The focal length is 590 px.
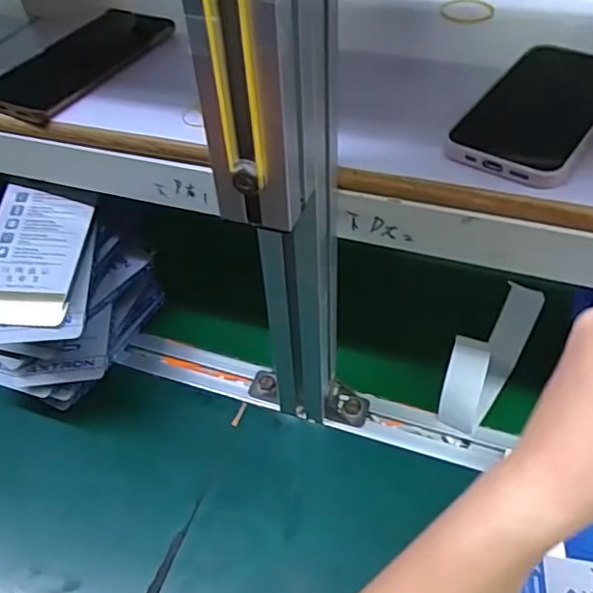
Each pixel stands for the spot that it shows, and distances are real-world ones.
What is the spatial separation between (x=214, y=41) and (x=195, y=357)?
37.9cm

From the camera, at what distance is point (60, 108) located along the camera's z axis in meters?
0.427

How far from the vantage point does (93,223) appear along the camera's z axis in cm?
47.8

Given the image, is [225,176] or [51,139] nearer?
[225,176]

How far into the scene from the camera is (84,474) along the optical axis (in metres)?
0.489

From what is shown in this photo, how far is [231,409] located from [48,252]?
0.202 m

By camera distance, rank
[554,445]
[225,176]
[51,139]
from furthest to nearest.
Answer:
1. [51,139]
2. [225,176]
3. [554,445]

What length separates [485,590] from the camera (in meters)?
0.259

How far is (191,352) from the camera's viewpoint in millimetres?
581

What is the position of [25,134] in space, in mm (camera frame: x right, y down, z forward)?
(-198, -118, 431)

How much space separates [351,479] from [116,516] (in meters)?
0.190

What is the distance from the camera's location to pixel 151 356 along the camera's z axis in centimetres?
57.2

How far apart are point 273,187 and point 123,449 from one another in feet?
1.059

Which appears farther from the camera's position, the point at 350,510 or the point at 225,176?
the point at 350,510

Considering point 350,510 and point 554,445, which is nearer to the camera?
point 554,445

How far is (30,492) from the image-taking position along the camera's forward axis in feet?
1.578

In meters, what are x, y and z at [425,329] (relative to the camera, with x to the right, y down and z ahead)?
(0.119, 0.031, 0.548)

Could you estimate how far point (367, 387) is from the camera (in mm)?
552

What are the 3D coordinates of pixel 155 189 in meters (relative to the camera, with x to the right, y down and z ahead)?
(-0.102, -0.078, 0.430)

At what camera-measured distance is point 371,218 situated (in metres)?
0.383

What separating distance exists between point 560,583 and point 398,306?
25.2cm

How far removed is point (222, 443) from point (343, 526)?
12.3 cm

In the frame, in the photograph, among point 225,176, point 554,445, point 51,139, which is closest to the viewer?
point 554,445
